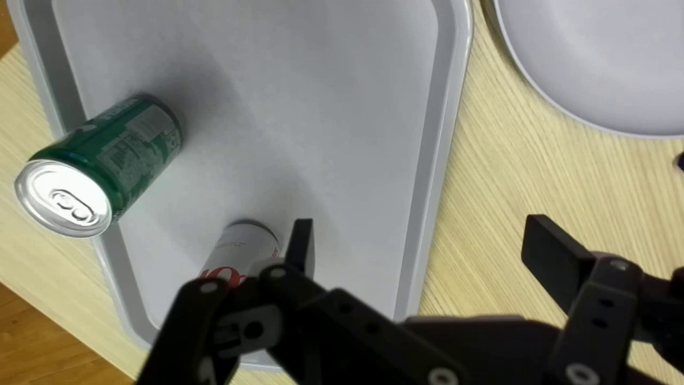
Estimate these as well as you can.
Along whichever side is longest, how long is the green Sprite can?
110 mm.
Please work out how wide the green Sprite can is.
56 mm.
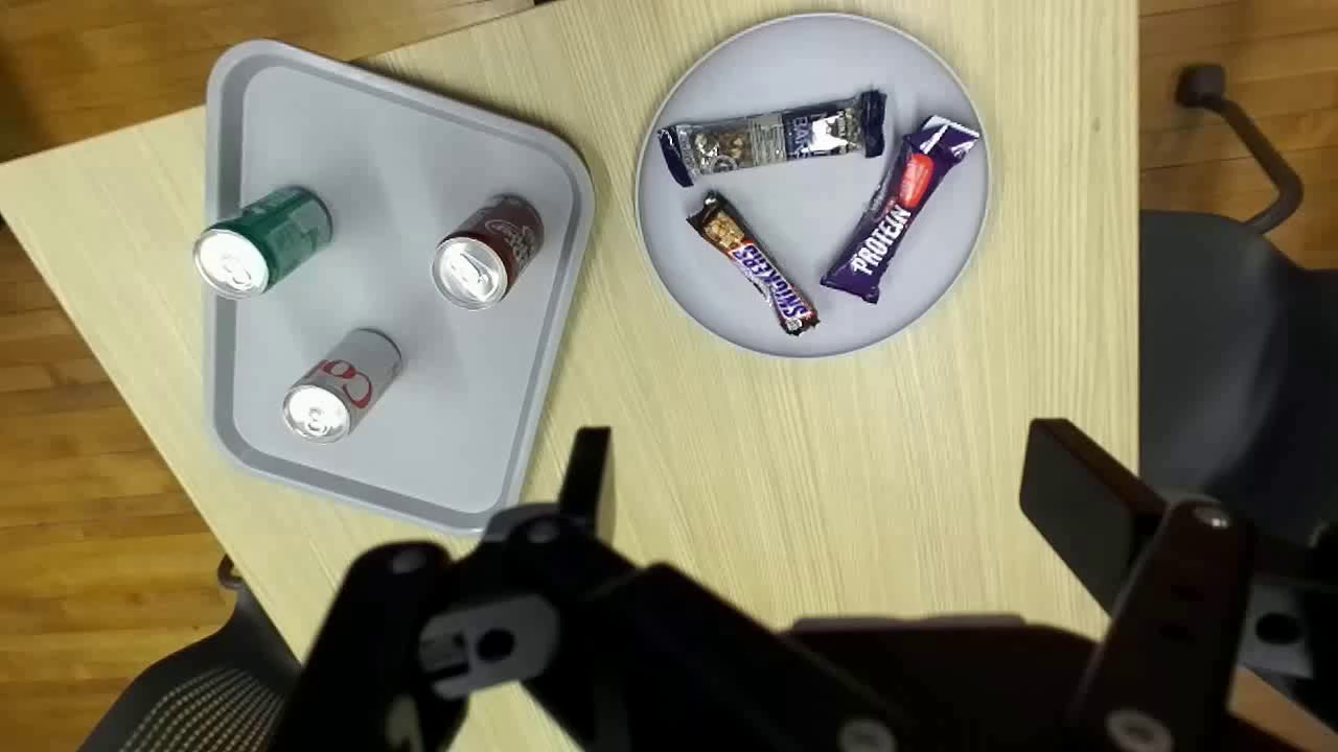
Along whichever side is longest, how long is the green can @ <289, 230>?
111 mm.
